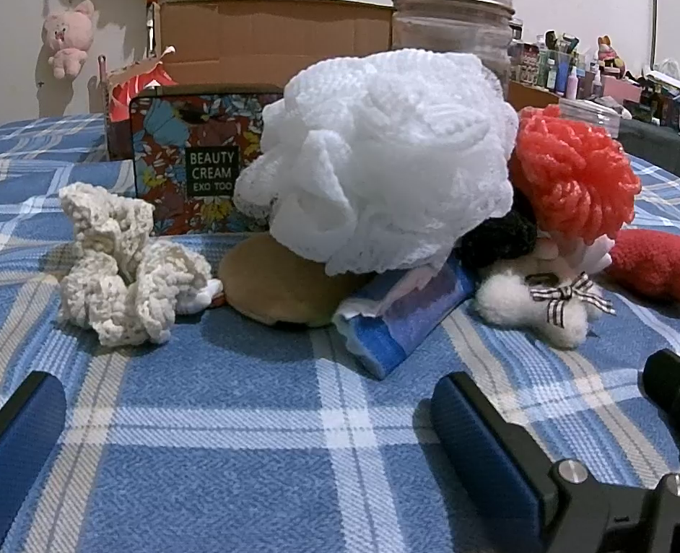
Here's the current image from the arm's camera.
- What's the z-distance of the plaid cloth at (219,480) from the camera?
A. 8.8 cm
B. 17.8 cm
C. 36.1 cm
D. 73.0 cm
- A.
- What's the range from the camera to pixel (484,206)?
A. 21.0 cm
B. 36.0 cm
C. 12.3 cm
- C.
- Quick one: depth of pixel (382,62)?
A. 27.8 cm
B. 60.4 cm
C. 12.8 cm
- C.
